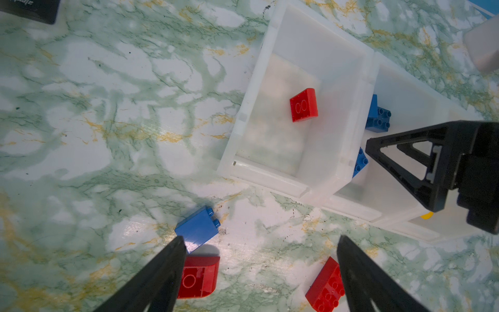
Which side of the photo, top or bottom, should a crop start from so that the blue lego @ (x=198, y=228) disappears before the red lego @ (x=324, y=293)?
top

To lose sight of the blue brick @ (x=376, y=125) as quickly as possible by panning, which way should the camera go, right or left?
left

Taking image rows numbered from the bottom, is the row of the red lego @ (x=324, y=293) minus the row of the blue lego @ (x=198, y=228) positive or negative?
negative

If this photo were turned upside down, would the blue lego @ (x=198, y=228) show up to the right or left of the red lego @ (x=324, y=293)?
right

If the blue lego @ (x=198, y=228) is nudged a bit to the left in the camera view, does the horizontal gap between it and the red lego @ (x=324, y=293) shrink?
no

